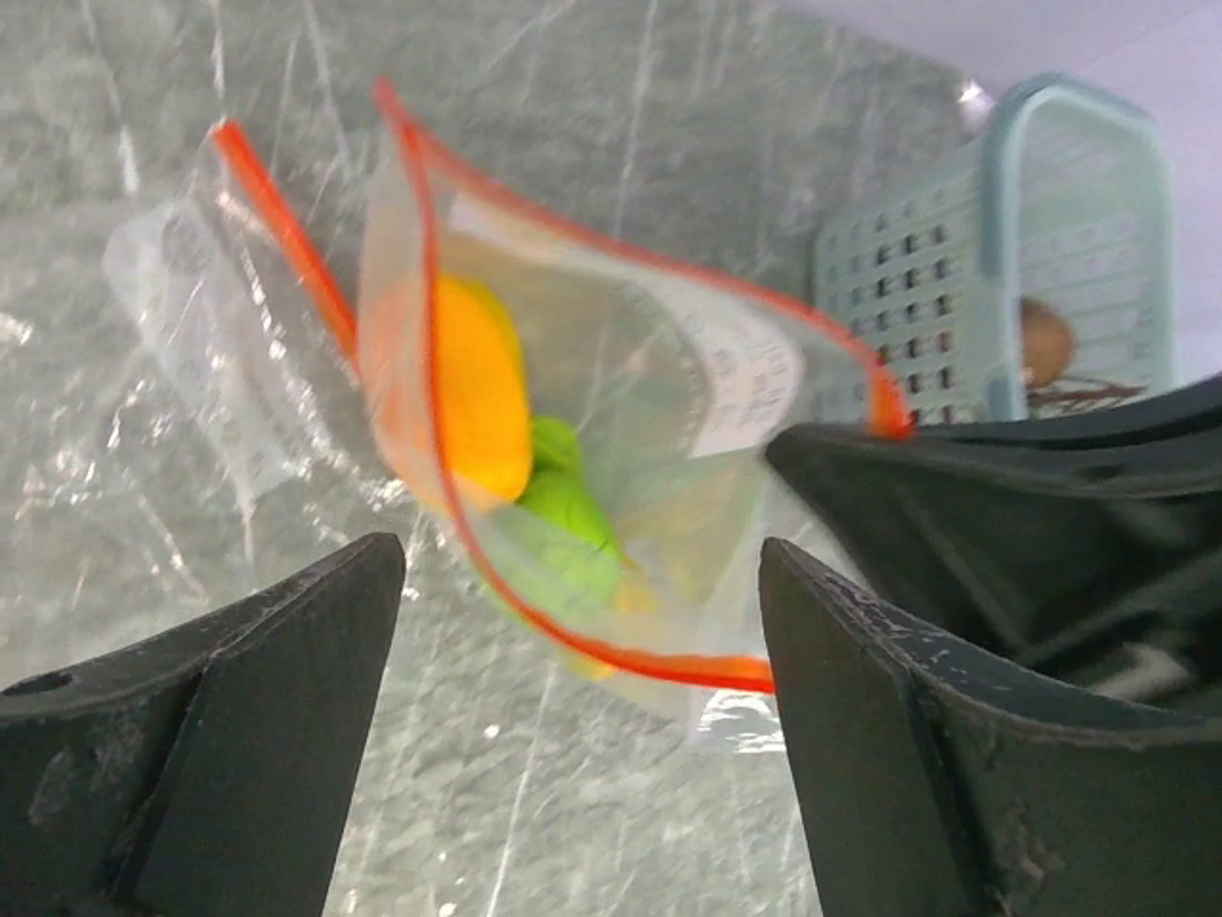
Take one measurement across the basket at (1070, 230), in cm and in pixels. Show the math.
True size ~ 23.5 cm
Edge pixels: (813, 266), (1172, 234)
Size in the image = sqrt((1172 - 813)**2 + (266 - 234)**2) = 360 px
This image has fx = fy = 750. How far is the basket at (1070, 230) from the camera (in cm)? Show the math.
Distance = focal length * true size / size in the image = 750 * 23.5 / 360 = 49.0 cm
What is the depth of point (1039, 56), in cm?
64.2
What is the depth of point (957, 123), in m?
0.658
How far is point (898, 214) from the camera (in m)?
0.476
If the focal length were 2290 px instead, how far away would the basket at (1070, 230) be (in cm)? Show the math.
Distance = focal length * true size / size in the image = 2290 * 23.5 / 360 = 149.5 cm
